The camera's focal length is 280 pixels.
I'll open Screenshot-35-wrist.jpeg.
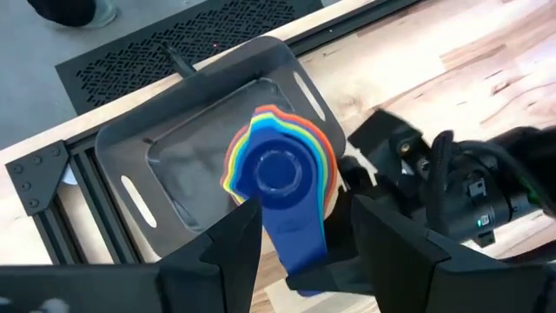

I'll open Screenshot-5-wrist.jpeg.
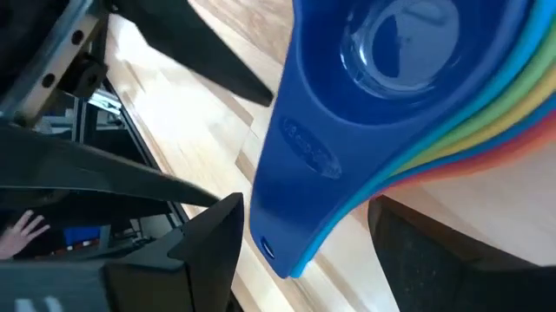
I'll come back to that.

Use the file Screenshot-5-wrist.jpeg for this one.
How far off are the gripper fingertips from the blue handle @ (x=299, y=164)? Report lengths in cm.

about 2.2 cm

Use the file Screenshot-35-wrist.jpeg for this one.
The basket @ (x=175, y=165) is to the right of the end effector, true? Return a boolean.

false

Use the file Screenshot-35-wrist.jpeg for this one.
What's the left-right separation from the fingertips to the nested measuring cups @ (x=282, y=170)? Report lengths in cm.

0.9 cm left

